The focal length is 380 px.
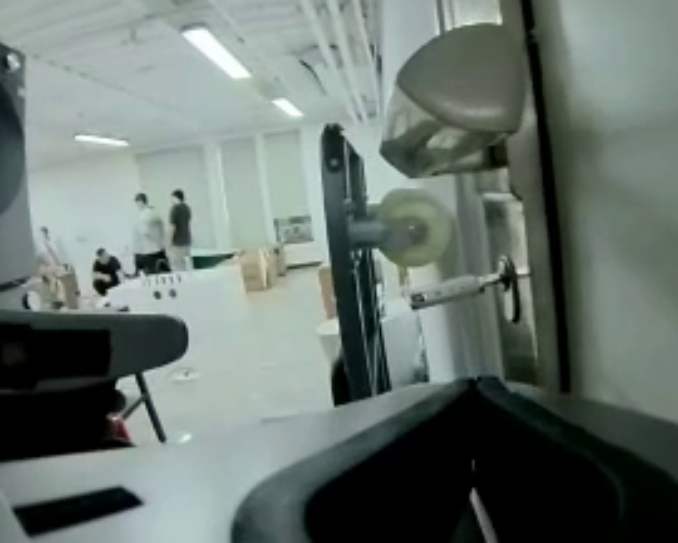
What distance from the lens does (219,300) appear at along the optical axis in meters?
4.449

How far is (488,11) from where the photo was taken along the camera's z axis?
14.5cm

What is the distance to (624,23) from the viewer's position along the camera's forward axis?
0.240 feet

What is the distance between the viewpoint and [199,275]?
4.397m

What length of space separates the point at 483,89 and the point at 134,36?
336.3 cm

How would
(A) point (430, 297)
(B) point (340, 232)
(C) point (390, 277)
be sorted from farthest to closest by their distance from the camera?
1. (C) point (390, 277)
2. (B) point (340, 232)
3. (A) point (430, 297)

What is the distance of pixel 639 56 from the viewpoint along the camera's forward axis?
71 mm

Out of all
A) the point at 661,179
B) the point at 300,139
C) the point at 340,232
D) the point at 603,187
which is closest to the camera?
the point at 661,179

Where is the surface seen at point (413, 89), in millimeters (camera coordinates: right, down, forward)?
(11, -31, 59)

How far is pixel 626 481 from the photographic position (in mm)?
57

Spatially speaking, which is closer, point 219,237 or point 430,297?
point 430,297

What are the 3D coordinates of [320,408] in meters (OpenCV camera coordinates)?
(-0.134, 0.815, 2.371)

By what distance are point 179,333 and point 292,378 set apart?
2.734 metres

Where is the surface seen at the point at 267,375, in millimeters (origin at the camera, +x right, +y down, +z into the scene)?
(-532, 755, 2938)

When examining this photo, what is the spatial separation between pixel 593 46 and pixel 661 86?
1.43 inches

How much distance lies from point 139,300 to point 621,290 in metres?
4.728

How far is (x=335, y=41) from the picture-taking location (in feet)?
9.295

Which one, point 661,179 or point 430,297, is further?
point 430,297

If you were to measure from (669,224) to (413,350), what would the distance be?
234.6 cm

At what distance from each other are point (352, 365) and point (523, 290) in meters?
0.438

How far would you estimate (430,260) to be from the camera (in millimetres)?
579

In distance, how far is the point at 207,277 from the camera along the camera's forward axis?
441.3 centimetres

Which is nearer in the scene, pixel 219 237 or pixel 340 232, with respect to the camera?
pixel 340 232
